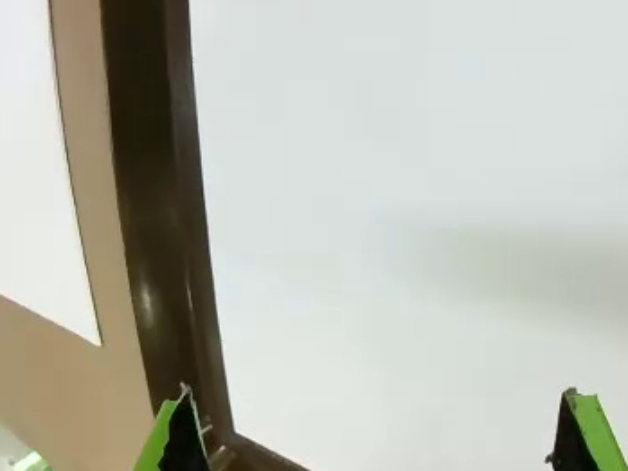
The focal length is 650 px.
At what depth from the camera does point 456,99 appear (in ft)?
0.70

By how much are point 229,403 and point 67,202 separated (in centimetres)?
17.9

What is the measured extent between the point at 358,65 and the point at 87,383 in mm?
367

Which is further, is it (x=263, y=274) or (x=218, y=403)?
(x=218, y=403)

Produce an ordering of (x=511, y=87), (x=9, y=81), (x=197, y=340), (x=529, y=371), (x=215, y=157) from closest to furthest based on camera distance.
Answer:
(x=511, y=87)
(x=529, y=371)
(x=215, y=157)
(x=197, y=340)
(x=9, y=81)

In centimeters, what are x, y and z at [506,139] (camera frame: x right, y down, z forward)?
(6.3, -3.1, 20.4)

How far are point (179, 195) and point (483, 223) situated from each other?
0.543 ft

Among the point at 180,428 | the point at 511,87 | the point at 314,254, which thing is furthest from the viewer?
the point at 314,254

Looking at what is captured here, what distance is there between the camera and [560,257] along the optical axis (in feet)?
0.67

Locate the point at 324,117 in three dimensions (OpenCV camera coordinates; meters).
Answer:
(0.004, -0.046, 0.251)

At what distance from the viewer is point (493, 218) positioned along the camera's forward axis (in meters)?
0.22

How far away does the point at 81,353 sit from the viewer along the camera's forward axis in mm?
477

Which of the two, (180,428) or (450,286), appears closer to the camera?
(180,428)

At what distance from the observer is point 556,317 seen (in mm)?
211

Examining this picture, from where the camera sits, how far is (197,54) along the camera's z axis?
0.29 metres

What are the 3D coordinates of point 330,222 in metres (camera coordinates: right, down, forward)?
(0.007, -0.005, 0.266)

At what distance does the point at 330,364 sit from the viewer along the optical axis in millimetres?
291

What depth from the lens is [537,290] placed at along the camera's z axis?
0.698 ft

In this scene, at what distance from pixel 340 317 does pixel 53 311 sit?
0.31m

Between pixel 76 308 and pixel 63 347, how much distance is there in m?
0.06

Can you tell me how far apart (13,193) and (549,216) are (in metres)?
0.42

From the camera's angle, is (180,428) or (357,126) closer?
(180,428)

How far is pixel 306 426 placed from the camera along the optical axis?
0.32m
